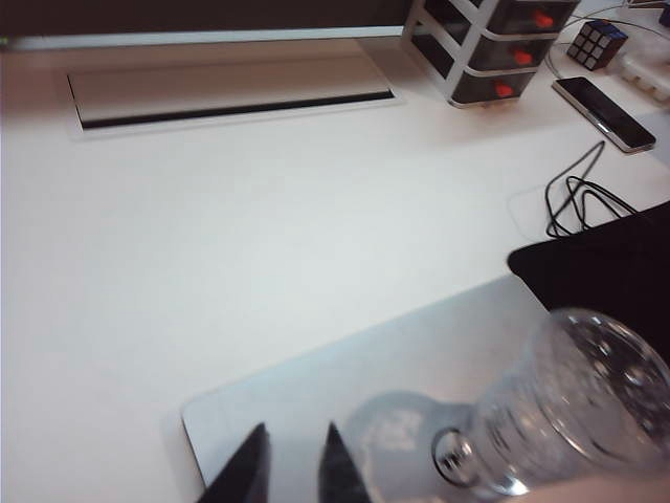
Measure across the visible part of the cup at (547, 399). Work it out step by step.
Physical span ≈ 8.2 cm
Opposite edges: (536, 331), (561, 480)
Span in the image = sqrt((561 - 536)^2 + (480 - 331)^2) = 151 px
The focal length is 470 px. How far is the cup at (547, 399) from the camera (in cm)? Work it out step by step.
Depth = focal length * physical span / span in the image = 470 * 8.2 / 151 = 25.5 cm
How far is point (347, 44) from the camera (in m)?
0.67
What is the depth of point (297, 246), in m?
0.44
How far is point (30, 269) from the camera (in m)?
0.36
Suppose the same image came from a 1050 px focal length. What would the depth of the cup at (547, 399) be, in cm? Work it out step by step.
Depth = focal length * physical span / span in the image = 1050 * 8.2 / 151 = 57.0 cm
